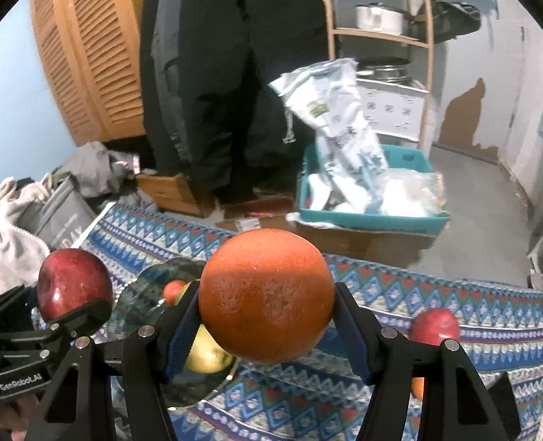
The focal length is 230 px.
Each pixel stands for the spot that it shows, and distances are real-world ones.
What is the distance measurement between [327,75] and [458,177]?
1.120 meters

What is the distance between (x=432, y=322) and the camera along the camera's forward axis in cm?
22.4

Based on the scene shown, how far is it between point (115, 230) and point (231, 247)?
52.6cm

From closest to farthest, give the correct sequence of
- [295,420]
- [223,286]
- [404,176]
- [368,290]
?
[223,286], [295,420], [368,290], [404,176]

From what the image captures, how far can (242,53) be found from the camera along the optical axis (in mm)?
411

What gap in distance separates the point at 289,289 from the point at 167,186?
3.021 ft

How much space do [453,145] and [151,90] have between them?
5.649 ft

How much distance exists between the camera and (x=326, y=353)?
260 millimetres

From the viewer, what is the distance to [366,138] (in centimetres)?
53.1

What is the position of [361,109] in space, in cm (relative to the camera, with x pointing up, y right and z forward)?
(28.4, 23.1, 51.6)

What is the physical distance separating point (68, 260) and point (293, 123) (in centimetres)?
46.8

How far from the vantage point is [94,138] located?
80.0 cm

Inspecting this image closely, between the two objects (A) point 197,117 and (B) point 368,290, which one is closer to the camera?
(B) point 368,290

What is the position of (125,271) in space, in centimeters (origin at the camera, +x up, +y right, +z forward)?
(-10.5, -30.4, 40.8)

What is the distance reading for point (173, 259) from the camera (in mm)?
356

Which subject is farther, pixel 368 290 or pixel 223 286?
pixel 368 290

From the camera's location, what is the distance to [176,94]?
0.473 meters

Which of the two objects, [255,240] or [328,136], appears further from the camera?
[328,136]

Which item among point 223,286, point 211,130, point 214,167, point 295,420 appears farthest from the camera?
point 214,167

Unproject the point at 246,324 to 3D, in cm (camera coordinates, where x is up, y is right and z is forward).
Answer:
(-4.1, -1.0, 8.5)

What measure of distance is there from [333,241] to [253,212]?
0.364 m

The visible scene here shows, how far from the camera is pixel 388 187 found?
466 millimetres

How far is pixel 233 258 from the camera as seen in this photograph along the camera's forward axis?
96 millimetres
